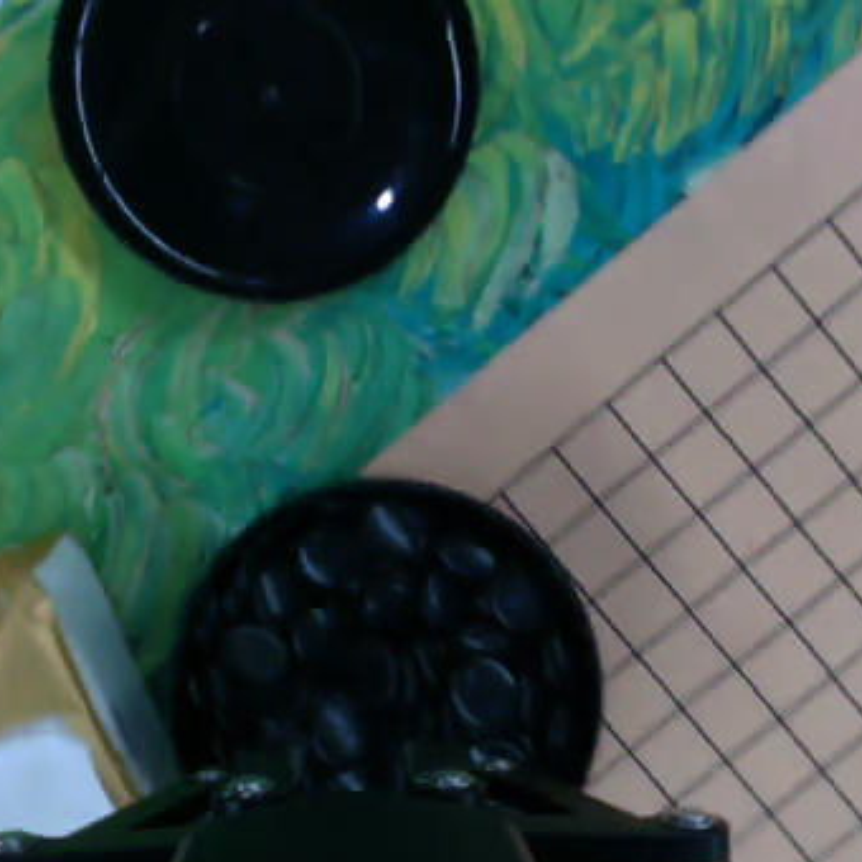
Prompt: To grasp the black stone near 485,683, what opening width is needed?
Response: 1.9 centimeters

